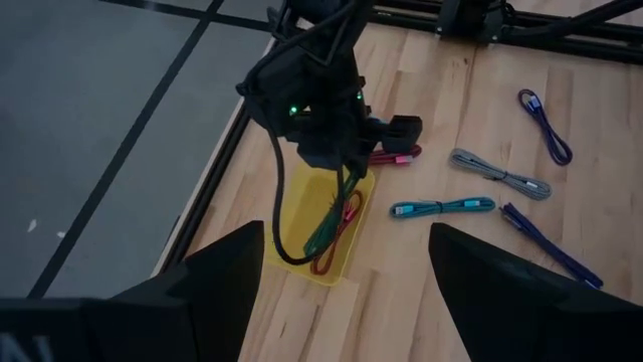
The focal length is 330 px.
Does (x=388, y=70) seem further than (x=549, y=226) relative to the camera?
Yes

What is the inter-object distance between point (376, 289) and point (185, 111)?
1626mm

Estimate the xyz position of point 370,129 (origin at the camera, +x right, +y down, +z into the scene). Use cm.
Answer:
(5.8, -6.8, 40.6)

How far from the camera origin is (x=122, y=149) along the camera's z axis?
1714mm

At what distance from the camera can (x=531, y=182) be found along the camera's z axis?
0.536m

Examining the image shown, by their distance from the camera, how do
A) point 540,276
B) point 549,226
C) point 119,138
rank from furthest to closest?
point 119,138
point 549,226
point 540,276

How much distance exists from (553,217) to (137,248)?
1588 millimetres

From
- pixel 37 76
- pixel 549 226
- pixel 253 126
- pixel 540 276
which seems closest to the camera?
pixel 540 276

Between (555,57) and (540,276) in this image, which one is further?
(555,57)

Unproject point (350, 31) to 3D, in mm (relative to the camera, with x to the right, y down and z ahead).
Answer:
(24, -138, 294)

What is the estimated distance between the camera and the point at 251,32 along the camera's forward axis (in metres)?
1.964

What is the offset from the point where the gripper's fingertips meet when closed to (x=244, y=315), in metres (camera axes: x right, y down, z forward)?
(-0.031, 0.016, -0.023)

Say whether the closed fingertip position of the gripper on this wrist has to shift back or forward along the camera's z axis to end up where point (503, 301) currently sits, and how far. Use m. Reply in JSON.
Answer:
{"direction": "back", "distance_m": 0.038}

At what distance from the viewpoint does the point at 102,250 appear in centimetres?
150.0

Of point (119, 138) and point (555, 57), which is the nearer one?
point (555, 57)

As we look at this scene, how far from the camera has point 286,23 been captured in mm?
321

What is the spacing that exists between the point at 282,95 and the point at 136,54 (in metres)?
2.129

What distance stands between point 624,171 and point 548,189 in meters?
0.140

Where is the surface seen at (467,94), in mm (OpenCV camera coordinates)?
(278, -174, 627)

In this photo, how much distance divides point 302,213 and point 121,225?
136.2 centimetres

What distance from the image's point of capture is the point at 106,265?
1.470m

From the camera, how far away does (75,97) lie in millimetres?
1890

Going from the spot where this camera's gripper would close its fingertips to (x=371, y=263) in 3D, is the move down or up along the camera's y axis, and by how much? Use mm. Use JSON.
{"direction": "down", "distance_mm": 108}

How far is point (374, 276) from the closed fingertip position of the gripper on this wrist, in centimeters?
42.6

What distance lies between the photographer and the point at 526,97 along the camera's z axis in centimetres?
60.5

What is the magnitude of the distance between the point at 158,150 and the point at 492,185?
5.351ft

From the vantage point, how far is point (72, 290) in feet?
4.718
